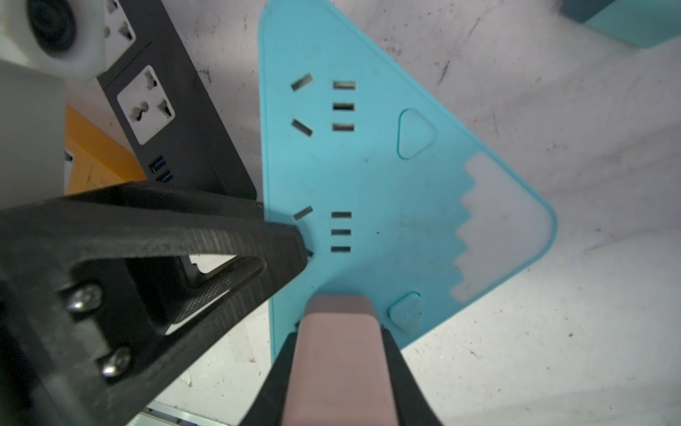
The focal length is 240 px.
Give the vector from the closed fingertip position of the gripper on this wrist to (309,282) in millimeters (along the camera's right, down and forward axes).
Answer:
(-10, -22, 1)

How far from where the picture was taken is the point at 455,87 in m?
0.137

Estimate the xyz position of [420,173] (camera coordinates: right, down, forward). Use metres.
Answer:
(0.030, -0.011, 0.086)

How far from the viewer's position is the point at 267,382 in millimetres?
69

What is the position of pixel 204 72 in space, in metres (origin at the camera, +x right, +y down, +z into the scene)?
(-0.094, -0.089, 0.171)

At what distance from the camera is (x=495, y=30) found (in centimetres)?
12.9

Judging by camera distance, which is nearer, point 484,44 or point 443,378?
point 484,44

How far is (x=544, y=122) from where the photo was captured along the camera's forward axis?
0.426 ft

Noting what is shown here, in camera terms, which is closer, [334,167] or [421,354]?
[334,167]

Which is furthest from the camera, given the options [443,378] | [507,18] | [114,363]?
[443,378]

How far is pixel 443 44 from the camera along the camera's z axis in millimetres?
136

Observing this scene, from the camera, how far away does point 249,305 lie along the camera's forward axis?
0.281 ft

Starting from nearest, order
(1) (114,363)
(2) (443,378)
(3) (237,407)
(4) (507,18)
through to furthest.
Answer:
(1) (114,363) → (4) (507,18) → (2) (443,378) → (3) (237,407)

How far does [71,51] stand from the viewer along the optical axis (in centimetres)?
8.2

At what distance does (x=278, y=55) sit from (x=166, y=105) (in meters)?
0.114

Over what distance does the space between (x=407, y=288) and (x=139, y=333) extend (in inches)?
3.81

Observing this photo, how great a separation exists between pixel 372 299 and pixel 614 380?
0.162 metres

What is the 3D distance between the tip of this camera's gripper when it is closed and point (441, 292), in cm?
4.6

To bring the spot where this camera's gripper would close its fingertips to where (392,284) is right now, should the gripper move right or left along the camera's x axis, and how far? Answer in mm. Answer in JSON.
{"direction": "right", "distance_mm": 23}

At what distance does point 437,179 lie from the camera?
0.087 metres

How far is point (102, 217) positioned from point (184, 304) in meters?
0.067

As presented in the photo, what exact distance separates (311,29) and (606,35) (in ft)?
0.497

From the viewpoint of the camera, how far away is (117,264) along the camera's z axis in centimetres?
7.8

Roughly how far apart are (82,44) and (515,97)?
7.62 inches

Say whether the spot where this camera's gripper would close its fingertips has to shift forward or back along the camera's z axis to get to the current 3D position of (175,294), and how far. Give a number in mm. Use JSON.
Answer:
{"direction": "forward", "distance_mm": 23}

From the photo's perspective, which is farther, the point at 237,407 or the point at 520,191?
the point at 237,407

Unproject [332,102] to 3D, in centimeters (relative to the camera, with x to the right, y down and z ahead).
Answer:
(-0.1, -3.3, 8.2)
